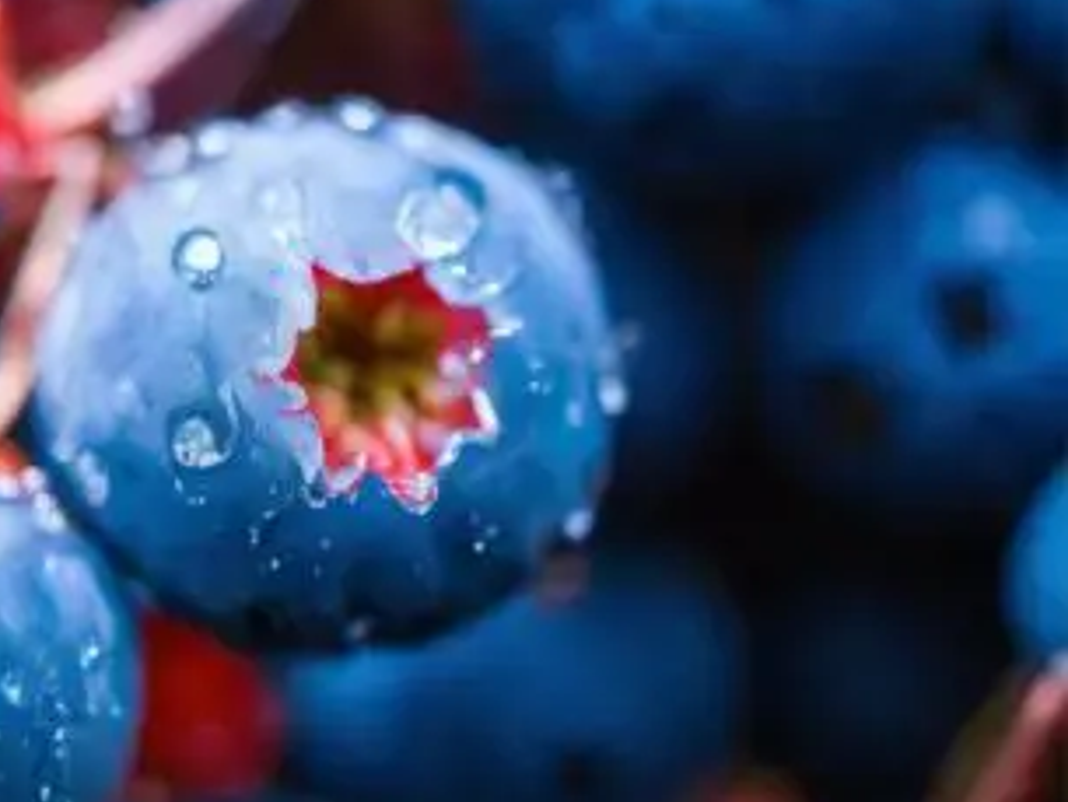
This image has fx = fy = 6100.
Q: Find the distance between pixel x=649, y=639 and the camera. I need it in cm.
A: 15.7
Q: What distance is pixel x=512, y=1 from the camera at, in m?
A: 0.151
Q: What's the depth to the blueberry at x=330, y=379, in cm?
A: 13.6
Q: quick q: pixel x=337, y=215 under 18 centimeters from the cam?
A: yes
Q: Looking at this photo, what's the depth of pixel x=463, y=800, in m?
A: 0.158
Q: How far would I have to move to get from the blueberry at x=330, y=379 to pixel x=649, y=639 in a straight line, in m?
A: 0.024
